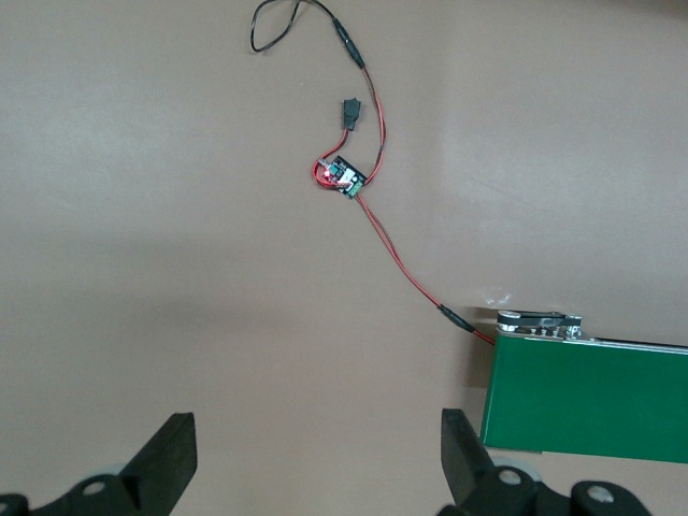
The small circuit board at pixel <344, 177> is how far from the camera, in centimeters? 54.0 cm
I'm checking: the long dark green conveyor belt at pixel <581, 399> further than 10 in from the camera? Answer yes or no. Yes
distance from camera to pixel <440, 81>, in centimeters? 53.7 cm
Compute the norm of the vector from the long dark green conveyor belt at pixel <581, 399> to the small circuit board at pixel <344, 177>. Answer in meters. 0.416 m
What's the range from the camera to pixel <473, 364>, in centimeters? 59.2 cm
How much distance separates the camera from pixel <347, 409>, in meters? 0.597 m
